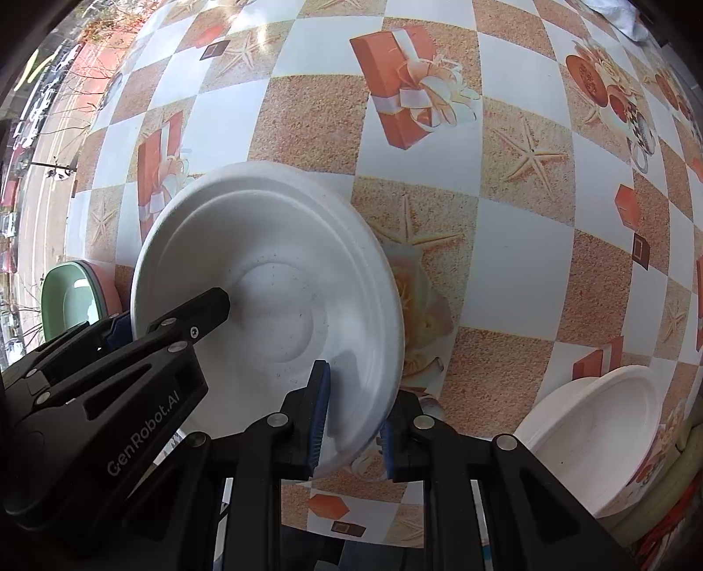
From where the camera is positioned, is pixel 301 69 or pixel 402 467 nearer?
pixel 402 467

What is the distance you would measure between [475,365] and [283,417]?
0.383 feet

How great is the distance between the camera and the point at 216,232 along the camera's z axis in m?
0.119

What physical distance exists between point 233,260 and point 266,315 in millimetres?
34

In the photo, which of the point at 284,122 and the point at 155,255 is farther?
the point at 284,122

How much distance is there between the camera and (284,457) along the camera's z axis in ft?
0.221

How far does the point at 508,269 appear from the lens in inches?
5.38

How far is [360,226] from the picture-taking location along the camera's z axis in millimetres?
82

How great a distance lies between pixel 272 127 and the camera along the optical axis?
143mm

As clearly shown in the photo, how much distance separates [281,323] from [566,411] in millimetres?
171

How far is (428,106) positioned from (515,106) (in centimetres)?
6.2

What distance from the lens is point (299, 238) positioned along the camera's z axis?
11.5 centimetres

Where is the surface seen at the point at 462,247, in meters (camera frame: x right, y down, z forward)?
(0.059, -0.029, 0.139)

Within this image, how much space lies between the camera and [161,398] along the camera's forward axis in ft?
0.230

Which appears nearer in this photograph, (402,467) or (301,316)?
(402,467)

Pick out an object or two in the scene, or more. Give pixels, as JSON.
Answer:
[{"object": "stacked green plate", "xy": [68, 299]}]

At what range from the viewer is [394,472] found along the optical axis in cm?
6.8

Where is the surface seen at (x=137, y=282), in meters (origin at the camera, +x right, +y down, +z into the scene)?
(-0.113, -0.009, 0.108)
